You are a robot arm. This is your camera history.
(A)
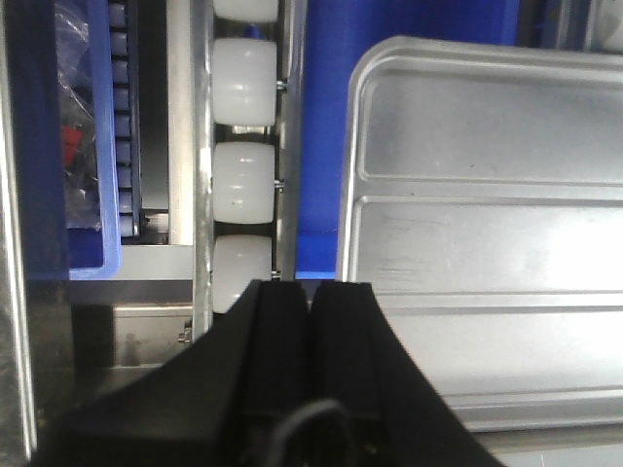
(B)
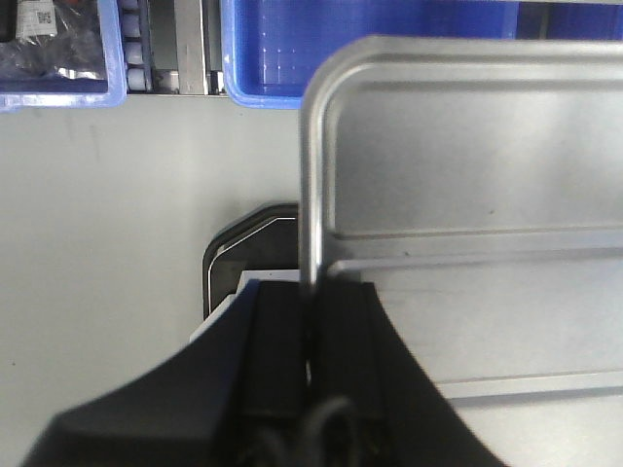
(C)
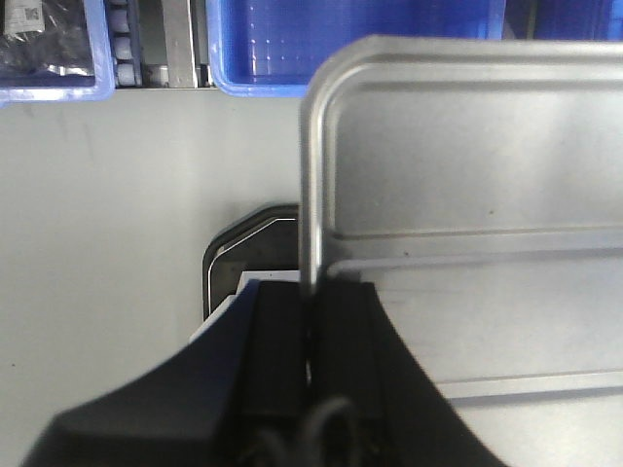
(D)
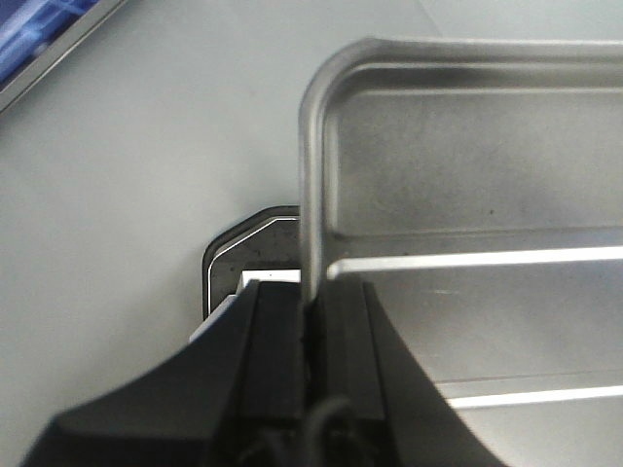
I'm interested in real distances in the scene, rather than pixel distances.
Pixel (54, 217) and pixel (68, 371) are 0.33 m apart.
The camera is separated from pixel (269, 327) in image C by 0.10 m.
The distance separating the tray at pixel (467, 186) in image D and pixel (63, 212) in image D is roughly 1.00 m.
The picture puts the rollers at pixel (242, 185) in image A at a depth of 0.18 m.
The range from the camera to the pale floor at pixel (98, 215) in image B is 0.93 m.
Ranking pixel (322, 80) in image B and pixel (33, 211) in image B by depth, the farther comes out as pixel (33, 211) in image B.
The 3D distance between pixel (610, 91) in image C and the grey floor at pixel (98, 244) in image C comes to 0.97 m.
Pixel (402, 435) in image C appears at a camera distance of 0.07 m.
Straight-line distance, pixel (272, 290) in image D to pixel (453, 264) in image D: 0.06 m.
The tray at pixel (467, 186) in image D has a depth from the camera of 0.14 m.
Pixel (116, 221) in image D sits 0.98 m from the camera.
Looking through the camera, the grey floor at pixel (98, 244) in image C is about 0.97 m away.
